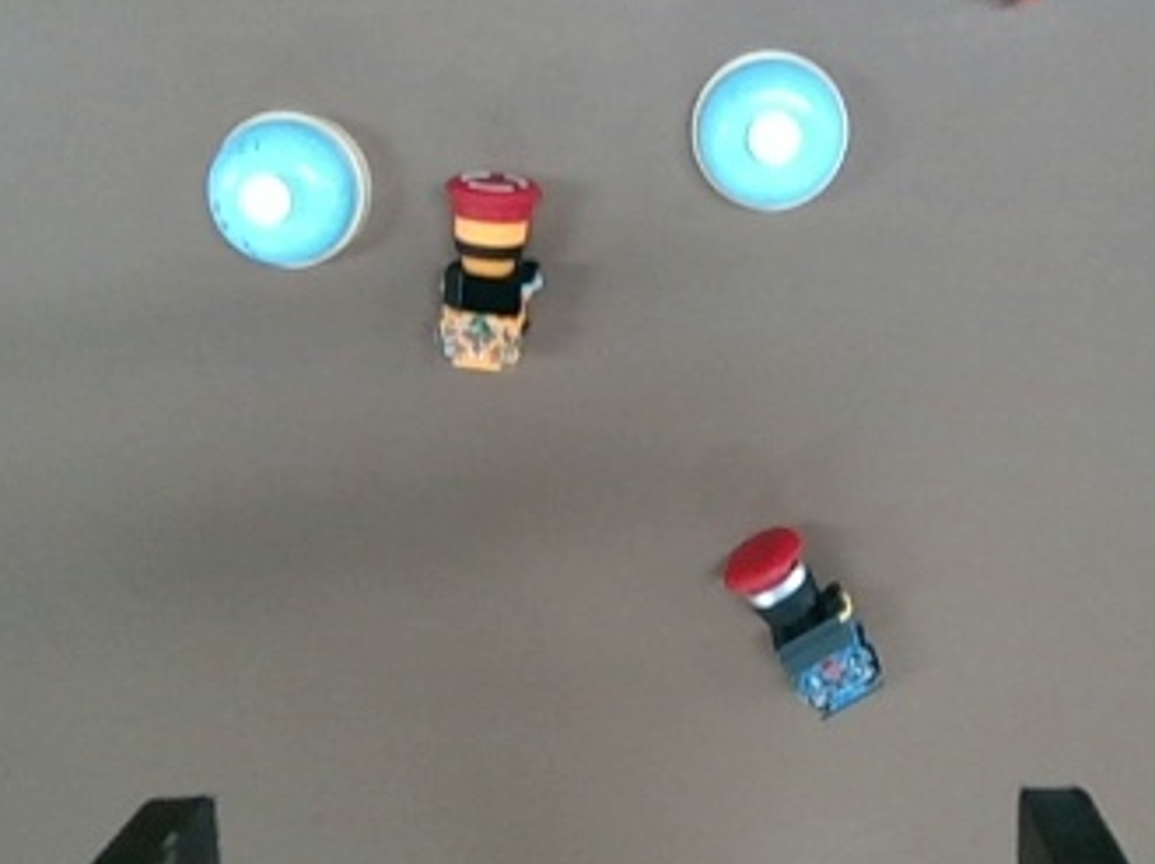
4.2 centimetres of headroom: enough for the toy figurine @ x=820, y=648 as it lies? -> yes
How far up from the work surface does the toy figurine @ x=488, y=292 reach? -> around 3.1 centimetres
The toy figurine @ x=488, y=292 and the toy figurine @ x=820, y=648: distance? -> around 20.7 centimetres
